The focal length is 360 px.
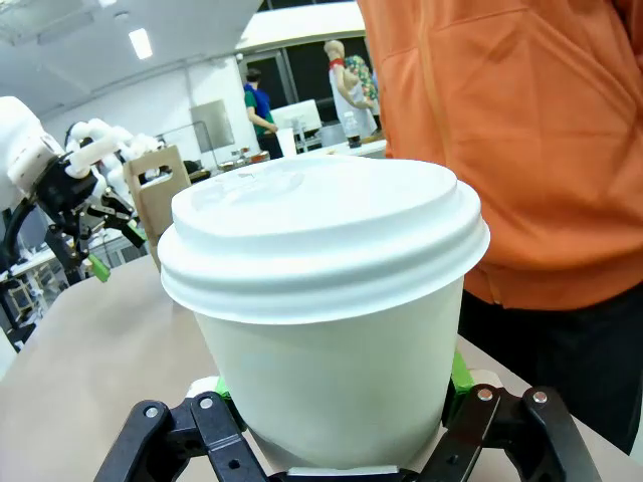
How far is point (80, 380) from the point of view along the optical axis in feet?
1.211

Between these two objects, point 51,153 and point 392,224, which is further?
point 51,153

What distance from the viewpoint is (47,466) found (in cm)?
23.1

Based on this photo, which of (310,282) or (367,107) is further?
(367,107)

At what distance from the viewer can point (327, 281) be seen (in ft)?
0.219

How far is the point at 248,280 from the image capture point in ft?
0.225

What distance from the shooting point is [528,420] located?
3.37 inches

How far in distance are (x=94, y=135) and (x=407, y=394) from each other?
7.424 feet

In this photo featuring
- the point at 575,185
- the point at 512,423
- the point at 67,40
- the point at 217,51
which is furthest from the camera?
the point at 217,51

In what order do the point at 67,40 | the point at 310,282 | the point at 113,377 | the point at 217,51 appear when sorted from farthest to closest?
the point at 217,51, the point at 67,40, the point at 113,377, the point at 310,282

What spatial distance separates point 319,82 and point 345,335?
22.558ft

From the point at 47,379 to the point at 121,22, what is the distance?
3784mm

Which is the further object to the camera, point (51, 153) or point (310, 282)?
point (51, 153)

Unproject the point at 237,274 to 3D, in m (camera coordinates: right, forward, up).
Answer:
(-0.016, 0.069, -0.005)

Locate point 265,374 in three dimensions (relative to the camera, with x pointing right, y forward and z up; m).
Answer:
(-0.013, 0.082, -0.029)

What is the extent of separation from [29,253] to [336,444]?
9.308ft

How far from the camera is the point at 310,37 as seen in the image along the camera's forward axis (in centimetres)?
582.6

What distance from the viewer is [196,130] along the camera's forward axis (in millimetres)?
5808

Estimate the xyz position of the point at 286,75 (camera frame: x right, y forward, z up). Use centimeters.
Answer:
(-61.5, 600.9, 308.9)

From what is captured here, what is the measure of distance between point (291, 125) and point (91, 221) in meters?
4.863

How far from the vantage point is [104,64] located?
3830mm

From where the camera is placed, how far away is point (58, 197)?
0.386m

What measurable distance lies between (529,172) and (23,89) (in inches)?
199.97
